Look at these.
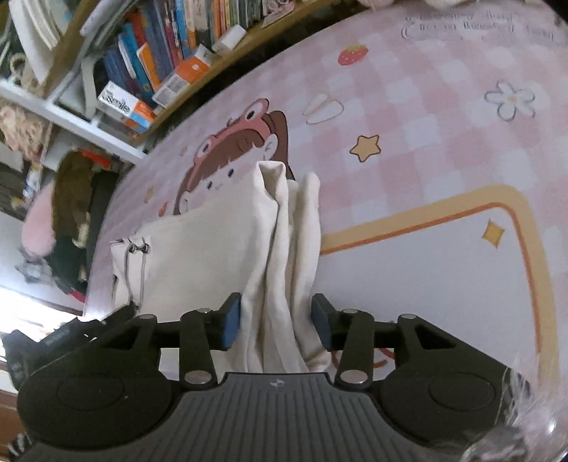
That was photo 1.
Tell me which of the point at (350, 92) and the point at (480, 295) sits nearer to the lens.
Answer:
point at (480, 295)
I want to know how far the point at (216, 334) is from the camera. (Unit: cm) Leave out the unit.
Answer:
9.1
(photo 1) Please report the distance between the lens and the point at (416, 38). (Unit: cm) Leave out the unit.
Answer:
18.0
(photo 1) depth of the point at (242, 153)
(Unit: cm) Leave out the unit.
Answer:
28.5
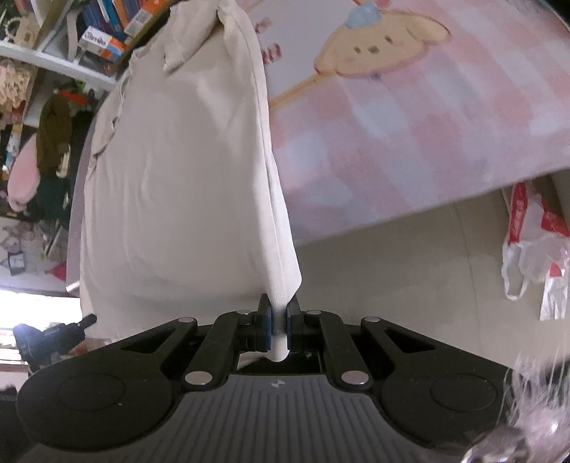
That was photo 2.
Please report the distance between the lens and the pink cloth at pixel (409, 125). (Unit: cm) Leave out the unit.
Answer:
14.6
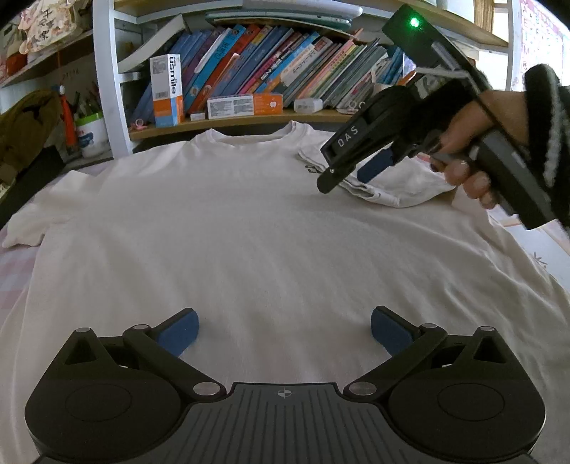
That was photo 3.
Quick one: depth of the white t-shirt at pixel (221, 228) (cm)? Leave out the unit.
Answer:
22.6
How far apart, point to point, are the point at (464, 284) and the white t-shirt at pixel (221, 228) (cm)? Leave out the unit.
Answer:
20.5
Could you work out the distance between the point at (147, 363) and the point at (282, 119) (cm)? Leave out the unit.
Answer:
48.8
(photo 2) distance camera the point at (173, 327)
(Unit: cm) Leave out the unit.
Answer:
8.1
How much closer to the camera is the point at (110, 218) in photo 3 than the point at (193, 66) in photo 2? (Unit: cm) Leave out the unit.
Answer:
4.6
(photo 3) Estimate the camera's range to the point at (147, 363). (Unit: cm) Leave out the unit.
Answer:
6.9
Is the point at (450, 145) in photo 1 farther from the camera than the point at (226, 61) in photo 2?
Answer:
no
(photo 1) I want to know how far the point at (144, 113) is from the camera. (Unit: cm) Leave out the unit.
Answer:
49.6
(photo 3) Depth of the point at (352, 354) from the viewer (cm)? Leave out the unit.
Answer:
13.3
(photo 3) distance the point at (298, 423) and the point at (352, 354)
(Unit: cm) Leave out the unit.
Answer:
9.3
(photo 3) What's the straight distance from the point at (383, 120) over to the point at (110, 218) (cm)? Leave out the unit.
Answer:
27.3
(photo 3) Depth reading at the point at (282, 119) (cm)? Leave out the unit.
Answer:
46.9
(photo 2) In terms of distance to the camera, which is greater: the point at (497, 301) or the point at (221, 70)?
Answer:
point at (497, 301)
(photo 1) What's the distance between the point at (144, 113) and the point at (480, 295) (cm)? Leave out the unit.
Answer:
63.7
